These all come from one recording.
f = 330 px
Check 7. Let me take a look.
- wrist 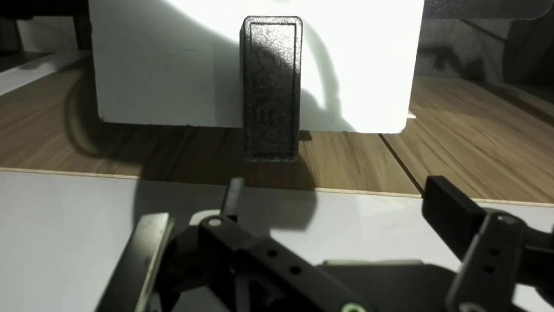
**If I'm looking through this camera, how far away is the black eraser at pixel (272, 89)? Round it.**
Around 0.28 m.

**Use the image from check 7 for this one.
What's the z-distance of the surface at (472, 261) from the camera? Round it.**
Around 0.09 m.

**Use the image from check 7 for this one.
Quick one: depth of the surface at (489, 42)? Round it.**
Around 1.20 m.

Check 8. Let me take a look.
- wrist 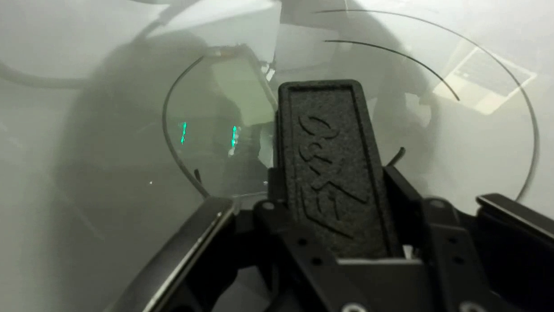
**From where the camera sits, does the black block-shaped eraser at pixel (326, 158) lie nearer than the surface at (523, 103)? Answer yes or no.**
Yes.

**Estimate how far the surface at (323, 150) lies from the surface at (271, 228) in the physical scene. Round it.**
Around 0.07 m.

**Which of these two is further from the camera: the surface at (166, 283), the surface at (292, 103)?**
The surface at (292, 103).

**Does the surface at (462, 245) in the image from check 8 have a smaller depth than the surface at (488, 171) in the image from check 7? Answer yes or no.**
Yes.

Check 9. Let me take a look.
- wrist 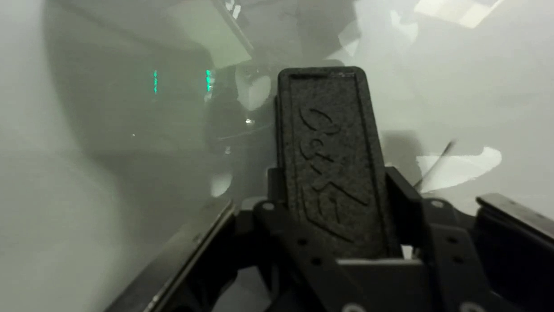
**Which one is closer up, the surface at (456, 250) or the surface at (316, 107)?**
The surface at (456, 250).

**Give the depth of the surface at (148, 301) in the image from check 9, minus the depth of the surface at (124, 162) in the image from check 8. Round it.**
-0.14 m.

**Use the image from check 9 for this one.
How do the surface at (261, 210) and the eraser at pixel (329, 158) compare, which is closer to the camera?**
The surface at (261, 210).

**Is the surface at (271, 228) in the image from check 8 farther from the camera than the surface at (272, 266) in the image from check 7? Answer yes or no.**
Yes.

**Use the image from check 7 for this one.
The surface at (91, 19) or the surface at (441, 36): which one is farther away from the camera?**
The surface at (441, 36).

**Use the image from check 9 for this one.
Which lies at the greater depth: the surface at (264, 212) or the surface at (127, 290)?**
The surface at (264, 212).

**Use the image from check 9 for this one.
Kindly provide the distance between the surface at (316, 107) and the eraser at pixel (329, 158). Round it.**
Around 0.03 m.

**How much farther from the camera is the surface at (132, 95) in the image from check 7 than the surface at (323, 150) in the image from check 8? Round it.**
0.15 m.

